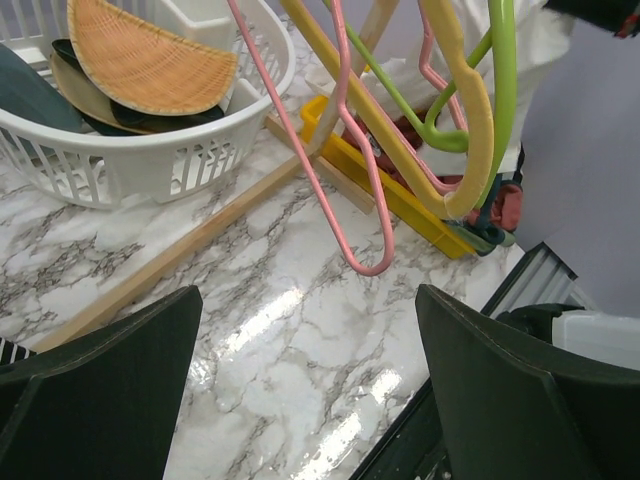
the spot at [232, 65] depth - 58.8cm.
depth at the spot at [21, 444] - 6.3cm.
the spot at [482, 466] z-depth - 8.8cm.
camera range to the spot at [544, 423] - 6.2cm.
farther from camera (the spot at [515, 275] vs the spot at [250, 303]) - The spot at [515, 275].
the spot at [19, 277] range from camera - 43.1cm.
